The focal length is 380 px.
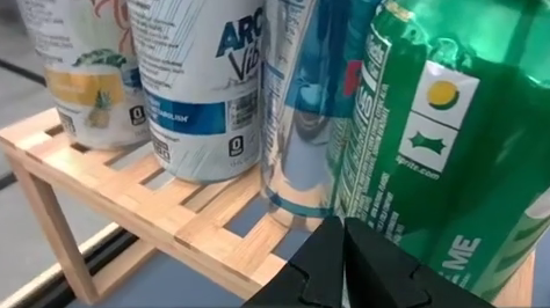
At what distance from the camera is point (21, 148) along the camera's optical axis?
0.221 metres

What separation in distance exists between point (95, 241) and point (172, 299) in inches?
3.37

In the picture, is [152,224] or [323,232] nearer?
[323,232]

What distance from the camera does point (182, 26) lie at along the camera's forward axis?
151 mm

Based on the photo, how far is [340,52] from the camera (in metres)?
0.127

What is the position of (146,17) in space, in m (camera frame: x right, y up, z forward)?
(-0.050, 0.053, 0.154)

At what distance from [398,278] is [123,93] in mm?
176

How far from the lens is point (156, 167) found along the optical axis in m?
0.210

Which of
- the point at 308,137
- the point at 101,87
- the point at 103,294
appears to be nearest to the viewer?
the point at 308,137

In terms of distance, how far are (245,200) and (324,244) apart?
0.373 feet

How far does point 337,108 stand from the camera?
139 mm

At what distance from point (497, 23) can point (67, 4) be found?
6.67 inches

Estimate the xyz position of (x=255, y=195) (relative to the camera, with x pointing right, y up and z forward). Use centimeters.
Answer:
(-1.0, -2.2, 19.9)

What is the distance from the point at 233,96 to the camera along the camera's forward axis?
174mm

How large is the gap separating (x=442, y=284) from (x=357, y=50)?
0.084 metres

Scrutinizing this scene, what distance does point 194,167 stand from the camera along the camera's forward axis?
0.192 meters

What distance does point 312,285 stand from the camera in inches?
2.52

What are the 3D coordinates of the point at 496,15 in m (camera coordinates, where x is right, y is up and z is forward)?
(0.046, 0.029, 0.076)

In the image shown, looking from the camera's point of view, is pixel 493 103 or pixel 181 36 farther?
pixel 181 36

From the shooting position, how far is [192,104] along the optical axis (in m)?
0.171

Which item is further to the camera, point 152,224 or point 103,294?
point 103,294

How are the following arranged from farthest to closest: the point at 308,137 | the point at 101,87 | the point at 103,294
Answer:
the point at 103,294 → the point at 101,87 → the point at 308,137

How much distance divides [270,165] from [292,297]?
0.360ft
